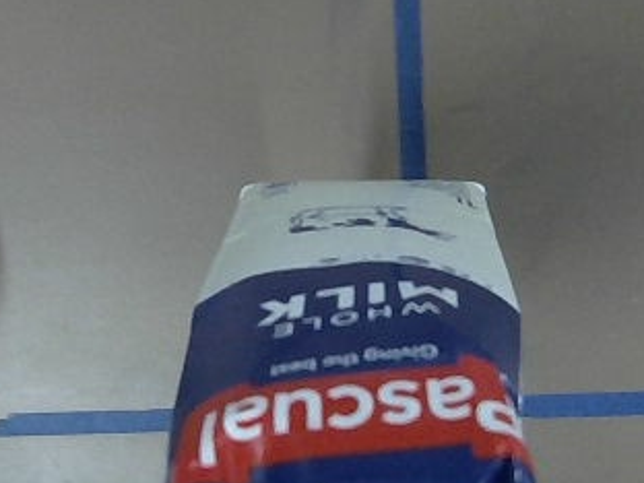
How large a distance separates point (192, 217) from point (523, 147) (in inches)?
5.16

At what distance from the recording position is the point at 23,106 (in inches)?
15.03

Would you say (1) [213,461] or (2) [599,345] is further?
(2) [599,345]

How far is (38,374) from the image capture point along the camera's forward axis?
39.7 cm

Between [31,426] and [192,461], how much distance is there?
0.277 m

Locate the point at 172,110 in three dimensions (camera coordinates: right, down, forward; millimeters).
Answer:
(-58, -51, 378)

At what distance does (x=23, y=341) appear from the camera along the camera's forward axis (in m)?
0.396

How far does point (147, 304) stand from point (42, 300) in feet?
0.145

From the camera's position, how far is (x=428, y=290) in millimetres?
174

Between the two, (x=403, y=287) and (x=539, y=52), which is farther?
(x=539, y=52)

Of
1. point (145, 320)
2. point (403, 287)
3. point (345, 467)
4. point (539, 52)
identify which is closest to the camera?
point (345, 467)

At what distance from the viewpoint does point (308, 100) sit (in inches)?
14.73

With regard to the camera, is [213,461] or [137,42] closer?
[213,461]

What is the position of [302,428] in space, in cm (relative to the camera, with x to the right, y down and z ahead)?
(-0.3, 2.9, 14.6)

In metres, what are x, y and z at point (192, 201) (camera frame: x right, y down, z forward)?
(-0.051, -0.016, 0.382)

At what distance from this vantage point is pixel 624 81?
1.201ft

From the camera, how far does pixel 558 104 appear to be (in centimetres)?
36.9

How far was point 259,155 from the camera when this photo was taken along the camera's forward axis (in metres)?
0.378

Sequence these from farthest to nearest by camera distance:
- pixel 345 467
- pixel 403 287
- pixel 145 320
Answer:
pixel 145 320, pixel 403 287, pixel 345 467

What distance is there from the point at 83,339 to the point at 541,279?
187 millimetres

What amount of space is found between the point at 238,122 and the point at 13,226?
0.334 feet

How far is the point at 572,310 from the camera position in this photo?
0.379m

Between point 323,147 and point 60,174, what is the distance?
4.15 inches
